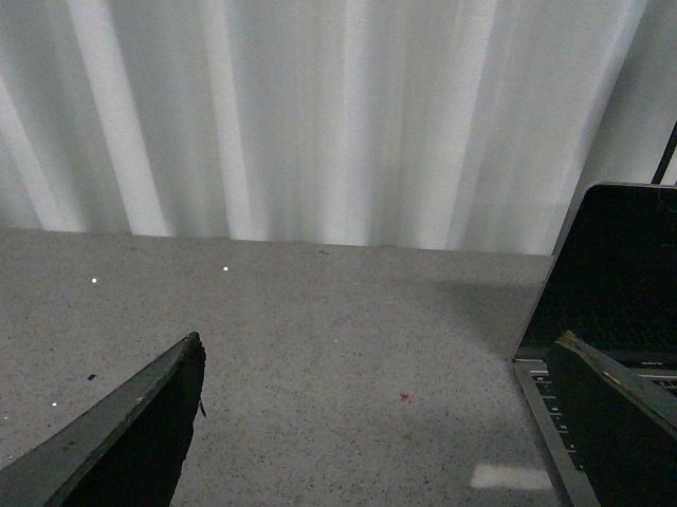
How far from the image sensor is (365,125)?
55.0 cm

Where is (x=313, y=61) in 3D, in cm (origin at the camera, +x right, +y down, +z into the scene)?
(-3.0, -24.6, 52.1)

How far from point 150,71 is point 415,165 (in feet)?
1.198

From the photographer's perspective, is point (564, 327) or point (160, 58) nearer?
point (564, 327)

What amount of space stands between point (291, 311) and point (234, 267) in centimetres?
12.6

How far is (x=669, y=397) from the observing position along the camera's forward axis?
78 mm

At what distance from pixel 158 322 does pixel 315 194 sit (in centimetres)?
27.5

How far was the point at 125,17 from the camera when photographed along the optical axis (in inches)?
19.29

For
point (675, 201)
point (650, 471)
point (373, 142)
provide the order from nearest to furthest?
point (650, 471), point (675, 201), point (373, 142)

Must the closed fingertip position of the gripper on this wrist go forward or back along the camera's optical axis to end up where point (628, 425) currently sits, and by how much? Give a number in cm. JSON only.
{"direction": "back", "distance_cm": 2.6}

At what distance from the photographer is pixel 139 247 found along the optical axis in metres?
0.616

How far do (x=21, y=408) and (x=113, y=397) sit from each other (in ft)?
1.298

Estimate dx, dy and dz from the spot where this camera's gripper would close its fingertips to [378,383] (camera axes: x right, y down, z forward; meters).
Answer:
(0.030, 0.100, 0.309)

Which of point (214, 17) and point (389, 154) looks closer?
point (214, 17)

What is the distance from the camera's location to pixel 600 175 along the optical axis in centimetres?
59.7

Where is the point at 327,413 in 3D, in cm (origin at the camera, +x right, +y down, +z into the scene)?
(-1.0, 13.8, 37.8)

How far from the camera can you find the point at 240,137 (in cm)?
55.3

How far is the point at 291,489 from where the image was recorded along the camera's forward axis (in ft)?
1.039

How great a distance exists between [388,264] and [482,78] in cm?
26.6

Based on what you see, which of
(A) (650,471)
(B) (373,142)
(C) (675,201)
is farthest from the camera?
(B) (373,142)

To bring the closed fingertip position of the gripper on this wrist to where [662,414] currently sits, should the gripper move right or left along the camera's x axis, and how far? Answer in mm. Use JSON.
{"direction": "right", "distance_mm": 48}

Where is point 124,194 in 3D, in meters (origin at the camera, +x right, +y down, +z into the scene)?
(-0.312, -0.095, 0.613)

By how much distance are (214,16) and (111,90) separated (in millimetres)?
165

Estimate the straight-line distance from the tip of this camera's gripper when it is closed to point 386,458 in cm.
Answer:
28.0

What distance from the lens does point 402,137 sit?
0.570 meters

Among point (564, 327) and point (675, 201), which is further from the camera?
point (564, 327)

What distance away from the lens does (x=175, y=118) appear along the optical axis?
573 millimetres
